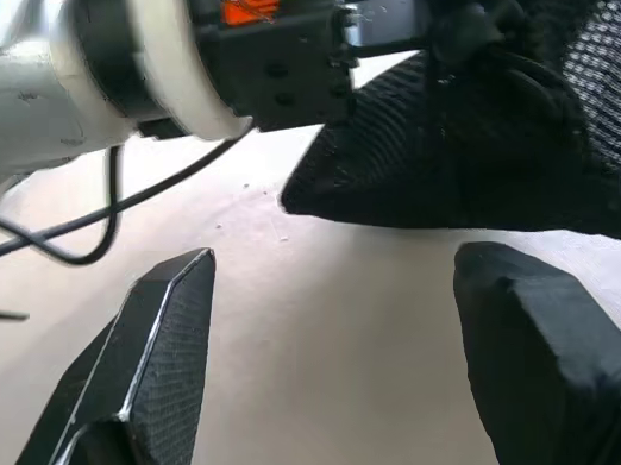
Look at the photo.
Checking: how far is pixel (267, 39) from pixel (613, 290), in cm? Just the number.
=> 12.5
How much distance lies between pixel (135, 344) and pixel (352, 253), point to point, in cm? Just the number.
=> 15.0
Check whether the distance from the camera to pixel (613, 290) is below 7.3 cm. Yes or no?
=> no
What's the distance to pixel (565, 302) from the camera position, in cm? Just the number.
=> 6.8
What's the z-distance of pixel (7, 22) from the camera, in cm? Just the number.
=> 11.5
